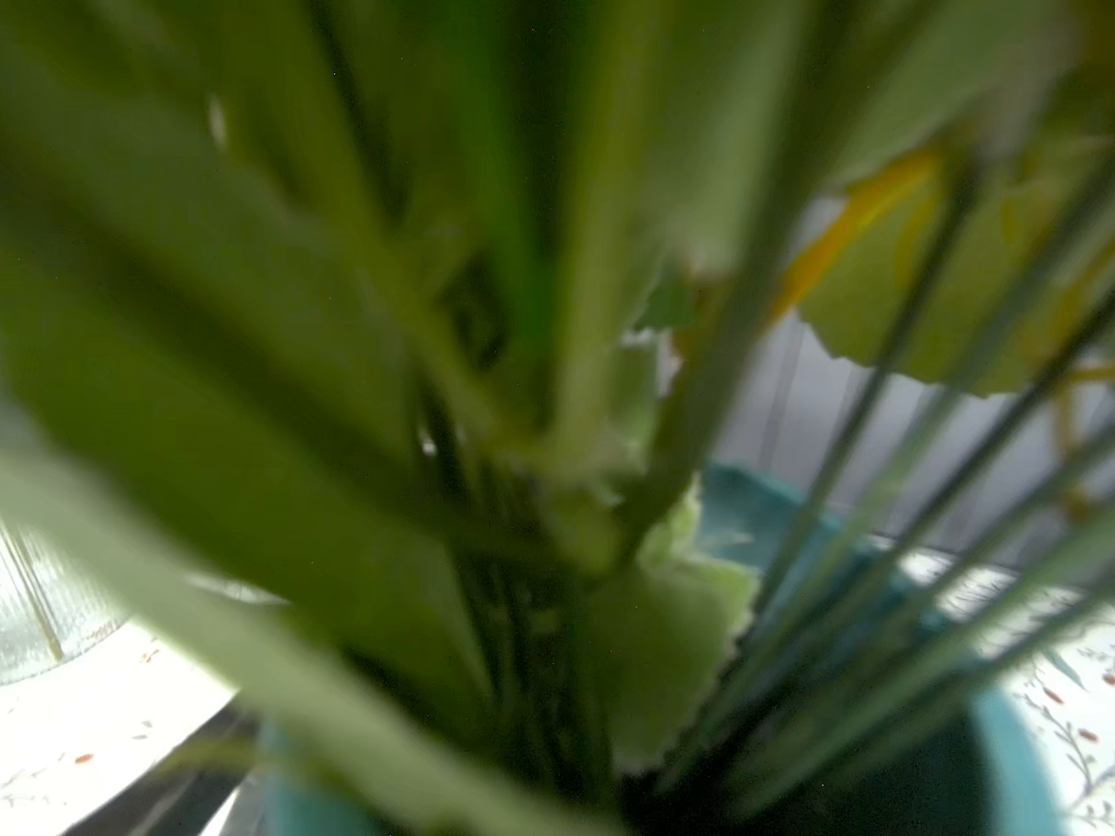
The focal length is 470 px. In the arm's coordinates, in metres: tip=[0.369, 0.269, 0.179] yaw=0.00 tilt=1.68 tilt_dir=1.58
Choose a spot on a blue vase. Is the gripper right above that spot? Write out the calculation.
Blue vase: at (964, 785)
Where the gripper would land: below the image
Gap right in the image ≈ 0.052 m
Gap up in the image ≈ -0.031 m (measured in the arm's xy plane; from this camera angle, the point appears above the landing spot)
Image right, in the arm's axes = (cos(yaw), sin(yaw)) = (cos(0.00), sin(0.00)) = (1.000, 0.000)
Image up, in the arm's axes = (-sin(yaw), cos(yaw)) = (0.000, 1.000)
Move = gap right × image right + gap up × image up = 0.052 × (1.000, 0.000) + (-0.031) × (0.000, 1.000) = (0.052, -0.031) m
Goal = tip + move = (0.369, 0.269) + (0.052, -0.031) = (0.421, 0.238) m
Distance to move = √(0.052² + (-0.031)²) = 0.061 m
Lined up (within 0.02 m)? 0.061 ≥ 0.02, so no
